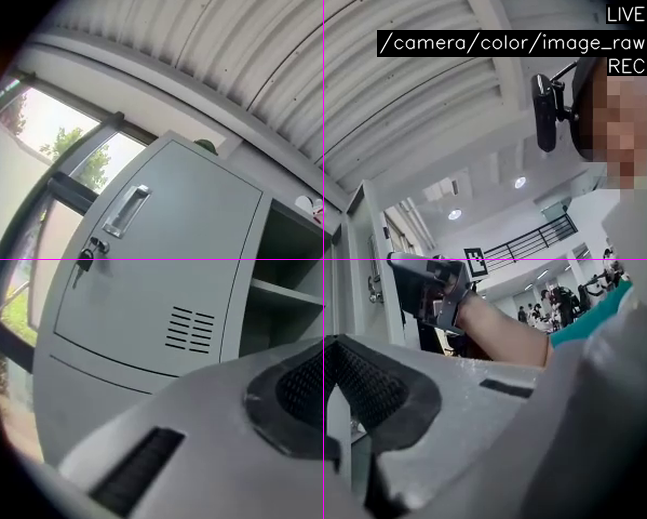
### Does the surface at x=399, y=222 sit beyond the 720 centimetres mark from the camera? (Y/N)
N

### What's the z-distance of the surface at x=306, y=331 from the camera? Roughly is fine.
~53 centimetres

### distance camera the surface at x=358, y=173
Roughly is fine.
~146 centimetres

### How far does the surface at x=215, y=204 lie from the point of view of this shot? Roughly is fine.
~30 centimetres

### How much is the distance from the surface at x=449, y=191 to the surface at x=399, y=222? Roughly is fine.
~195 centimetres

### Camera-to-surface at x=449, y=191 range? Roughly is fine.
~407 centimetres

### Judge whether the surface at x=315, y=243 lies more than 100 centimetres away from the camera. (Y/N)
N

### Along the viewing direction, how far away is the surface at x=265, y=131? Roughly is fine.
~102 centimetres

